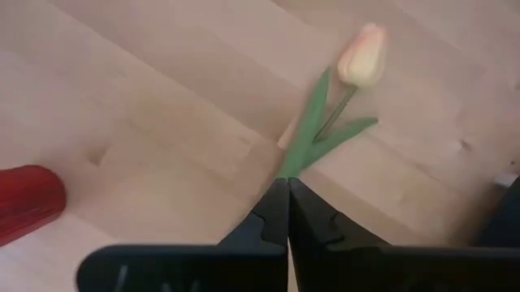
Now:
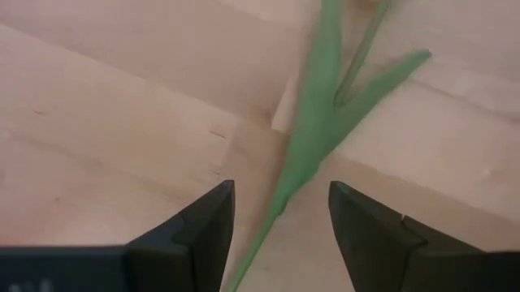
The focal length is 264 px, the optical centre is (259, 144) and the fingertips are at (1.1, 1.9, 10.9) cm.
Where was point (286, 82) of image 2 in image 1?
[290, 118]
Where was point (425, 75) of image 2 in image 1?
[373, 132]
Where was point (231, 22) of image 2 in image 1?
[263, 76]
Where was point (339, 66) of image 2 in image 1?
[322, 116]
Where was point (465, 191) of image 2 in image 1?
[384, 206]
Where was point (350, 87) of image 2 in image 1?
[328, 129]
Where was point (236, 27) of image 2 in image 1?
[265, 80]
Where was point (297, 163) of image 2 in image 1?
[288, 168]
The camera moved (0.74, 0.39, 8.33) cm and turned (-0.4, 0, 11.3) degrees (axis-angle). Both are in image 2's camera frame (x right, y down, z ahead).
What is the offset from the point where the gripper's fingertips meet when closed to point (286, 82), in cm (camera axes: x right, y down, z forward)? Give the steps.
Match in image 1: (290, 118)
Lens distortion: small
Without the rotation = (290, 118) rotated by (0.4, 0, -11.3) degrees = (284, 111)
Parallax in y = 111 - 82 = 29 px
Pixels from centre = 111 - 144 = -33 px
Depth = (focal length * move down - pixels from centre * move ahead) / parallax = (264 * 0.39 - (-33) * 8.33) / 29 = (102.96 - (-274.89)) / 29 = 377.85 / 29 = 13.0 cm
Right of the camera = (x - centre x) * depth / focal length = (286 - 259) * 13.0 / 264 = 1.3 cm
Down from the camera = (y - centre y) * depth / focal length = (82 - 144) * 13.0 / 264 = -3.1 cm
Offset = (right, down, depth) - fingertips = (1.3, -3.1, 13.0) - (1.1, 1.9, 10.9) = (0.2, -5.0, 2.1) cm
Between the fingers? no
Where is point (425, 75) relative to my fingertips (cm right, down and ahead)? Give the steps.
Match in image 1: (373, 132)
Lens distortion: small
Without the rotation = (373, 132) rotated by (0.4, 0, -11.3) degrees = (368, 108)
Parallax in x = 368 - 425 = -57 px
Pixels from centre = 368 - 259 = 109 px
Depth = (focal length * move right - pixels from centre * move ahead) / parallax = (264 * 0.74 - 109 * 8.33) / (-57) = (195.36 - 907.97) / (-57) = -712.61 / (-57) = 12.5 cm
Right of the camera = (x - centre x) * depth / focal length = (425 - 259) * 12.5 / 264 = 7.9 cm
Down from the camera = (y - centre y) * depth / focal length = (75 - 144) * 12.5 / 264 = -3.3 cm
Offset = (right, down, depth) - fingertips = (7.9, -3.3, 12.5) - (1.1, 1.9, 10.9) = (6.8, -5.2, 1.6) cm
Between the fingers? no
